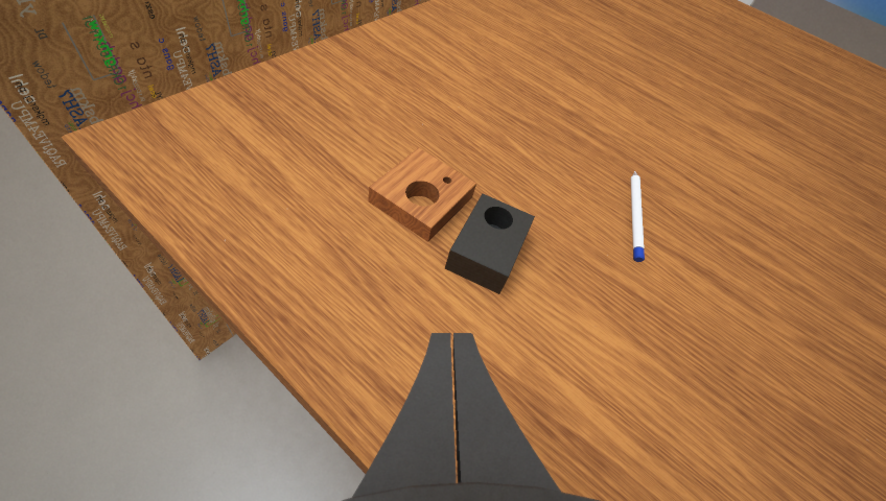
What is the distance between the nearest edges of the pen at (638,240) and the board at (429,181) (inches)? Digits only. 5.3
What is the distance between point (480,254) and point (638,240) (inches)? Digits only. 5.6
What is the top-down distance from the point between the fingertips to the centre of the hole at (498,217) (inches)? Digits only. 5.9
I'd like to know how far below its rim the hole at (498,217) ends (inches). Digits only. 0.8
